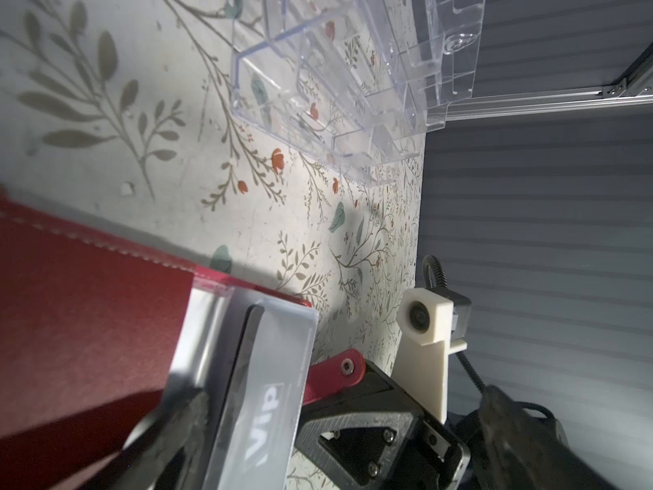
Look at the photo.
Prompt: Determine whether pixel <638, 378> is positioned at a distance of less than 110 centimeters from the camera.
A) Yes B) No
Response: A

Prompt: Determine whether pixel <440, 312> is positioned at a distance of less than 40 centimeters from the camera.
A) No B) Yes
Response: B

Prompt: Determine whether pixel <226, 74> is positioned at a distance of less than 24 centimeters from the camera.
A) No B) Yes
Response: B

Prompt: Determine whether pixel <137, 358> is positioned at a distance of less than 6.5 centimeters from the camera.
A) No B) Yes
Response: A

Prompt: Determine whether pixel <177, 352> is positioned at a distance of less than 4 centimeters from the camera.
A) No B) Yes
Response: A

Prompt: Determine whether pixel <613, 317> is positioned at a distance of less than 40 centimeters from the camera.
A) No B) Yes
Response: A

